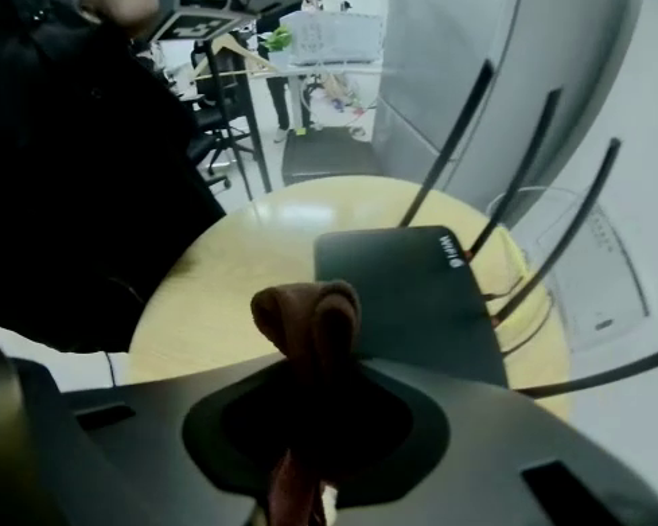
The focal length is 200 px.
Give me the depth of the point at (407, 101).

Looks like 51.2 cm.

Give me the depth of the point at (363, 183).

Looks like 33.6 cm.

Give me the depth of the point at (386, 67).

Looks like 54.9 cm.

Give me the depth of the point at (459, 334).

Looks like 17.0 cm.

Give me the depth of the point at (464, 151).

Looks like 41.3 cm.

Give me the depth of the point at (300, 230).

Looks like 28.0 cm.

